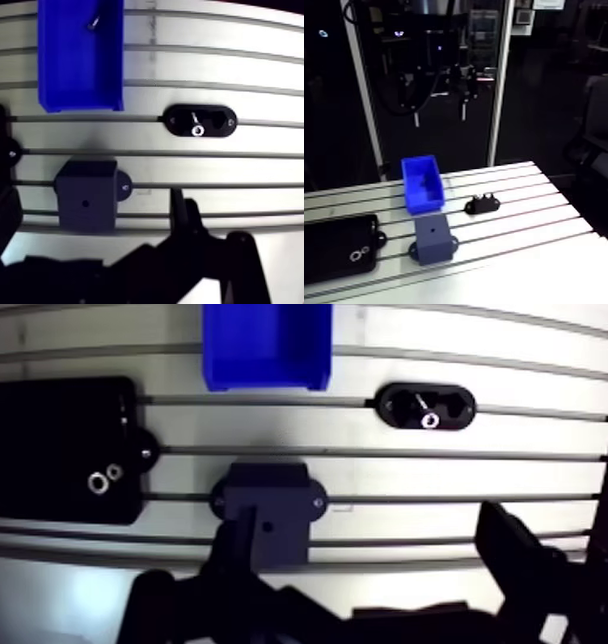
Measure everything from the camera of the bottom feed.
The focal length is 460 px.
The picture puts the black oval holder seen at (455, 406) at a depth of 41.0 cm.
As the crow flies, the spot at pixel (470, 472) to the black oval holder seen at (455, 406) is 9.1 cm.
From where the picture was taken, the blue bin seen at (268, 320) is about 40.1 cm away.
